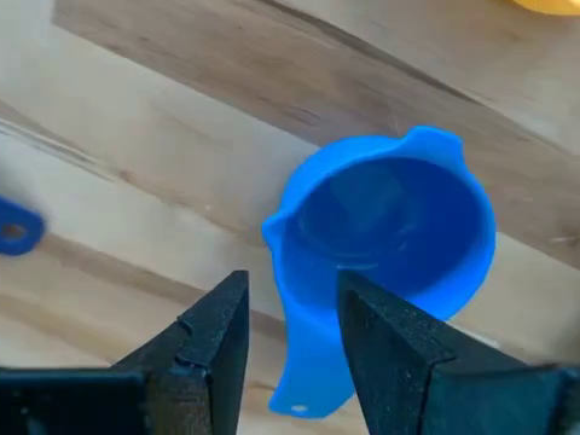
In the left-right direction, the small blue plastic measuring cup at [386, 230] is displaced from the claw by 1.8 inches to the right.
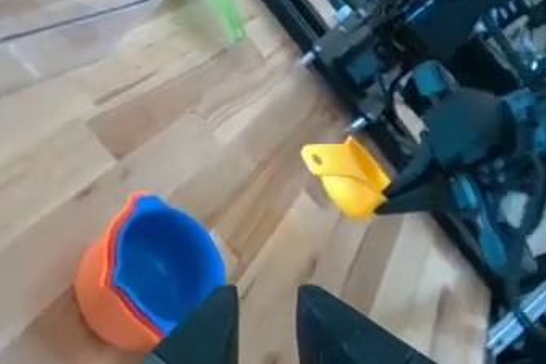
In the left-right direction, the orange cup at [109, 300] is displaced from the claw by 3.0 inches to the left.
